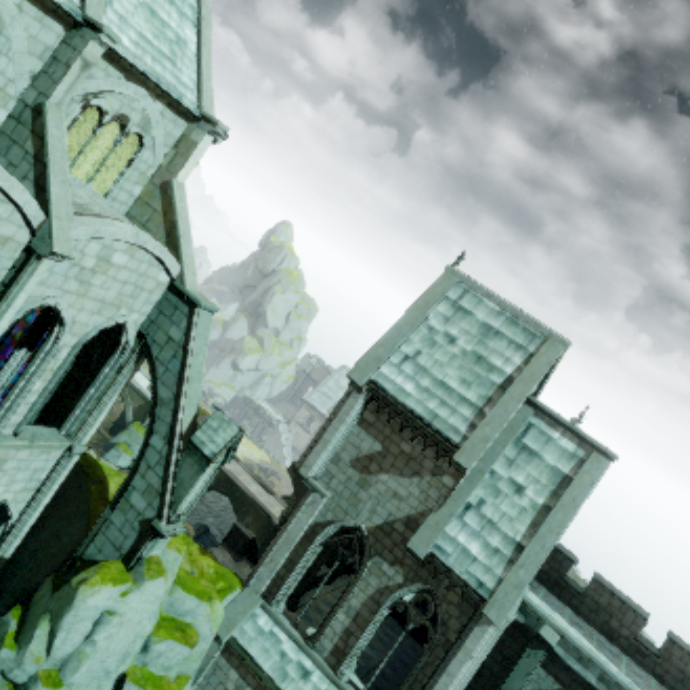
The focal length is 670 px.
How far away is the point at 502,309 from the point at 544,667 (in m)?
12.7

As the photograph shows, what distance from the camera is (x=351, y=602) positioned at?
80.1 feet

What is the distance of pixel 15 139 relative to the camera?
707 inches

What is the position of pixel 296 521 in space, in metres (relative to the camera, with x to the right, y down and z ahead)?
(-1.66, 6.18, 25.22)

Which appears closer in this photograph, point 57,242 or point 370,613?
point 57,242

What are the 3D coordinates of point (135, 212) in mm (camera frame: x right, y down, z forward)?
(-7338, -4764, 23549)

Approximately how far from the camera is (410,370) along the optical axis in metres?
24.8

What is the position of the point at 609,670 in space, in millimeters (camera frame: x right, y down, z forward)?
(8954, 10743, 23703)

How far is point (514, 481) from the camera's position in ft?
78.9

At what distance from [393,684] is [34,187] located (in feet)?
74.4

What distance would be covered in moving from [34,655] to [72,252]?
11396 mm

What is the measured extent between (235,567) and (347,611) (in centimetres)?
628

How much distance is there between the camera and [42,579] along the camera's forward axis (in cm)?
2331

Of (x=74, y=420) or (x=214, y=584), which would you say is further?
(x=214, y=584)

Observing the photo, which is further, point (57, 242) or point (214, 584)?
point (214, 584)

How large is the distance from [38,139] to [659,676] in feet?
92.9

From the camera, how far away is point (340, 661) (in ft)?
79.6

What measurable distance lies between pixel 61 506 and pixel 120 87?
14311 mm

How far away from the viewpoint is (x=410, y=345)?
2533 cm

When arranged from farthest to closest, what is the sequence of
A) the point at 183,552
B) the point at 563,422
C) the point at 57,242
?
1. the point at 563,422
2. the point at 183,552
3. the point at 57,242

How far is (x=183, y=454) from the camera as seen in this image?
21619mm

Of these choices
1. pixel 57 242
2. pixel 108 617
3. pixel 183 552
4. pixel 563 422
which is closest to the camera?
pixel 57 242

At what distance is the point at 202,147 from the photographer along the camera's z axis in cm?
2321
